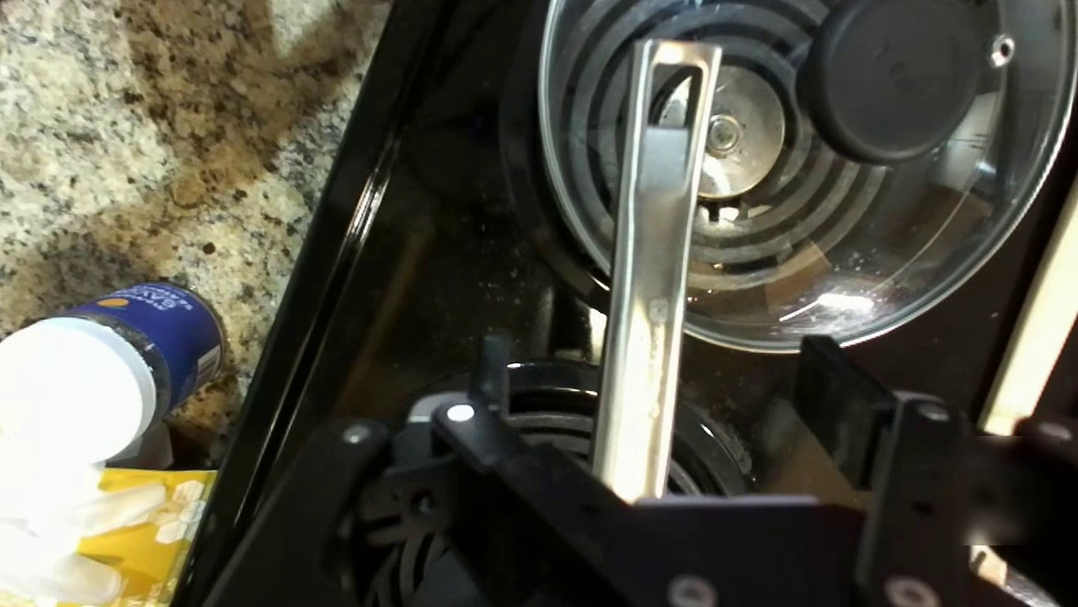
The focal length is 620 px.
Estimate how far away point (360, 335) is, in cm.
29.1
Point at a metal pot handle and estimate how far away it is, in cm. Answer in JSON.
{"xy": [648, 294], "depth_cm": 17.2}
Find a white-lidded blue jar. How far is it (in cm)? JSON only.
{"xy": [159, 337], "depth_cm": 29.1}
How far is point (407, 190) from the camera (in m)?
0.27
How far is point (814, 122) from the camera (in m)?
0.19
